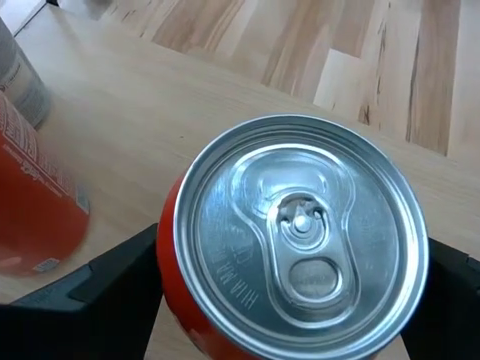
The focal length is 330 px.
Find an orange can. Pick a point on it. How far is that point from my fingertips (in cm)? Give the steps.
Where the fingertips would meet: at (265, 239), depth ≈ 11.0 cm
Orange can: at (292, 240), depth ≈ 7.6 cm
Forward = object depth - fingertip depth = 7.6 - 11.0 = -3.4 cm
Right of the fingertips ≈ 0.3 cm
Down from the fingertips ≈ -0.5 cm
Distance = sqrt(forward^2 + right^2 + down^2) = sqrt((-3.4)^2 + 0.3^2 + (-0.5)^2) = 3.4 cm
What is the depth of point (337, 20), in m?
0.349
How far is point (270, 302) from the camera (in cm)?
7.1
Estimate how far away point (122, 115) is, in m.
0.228
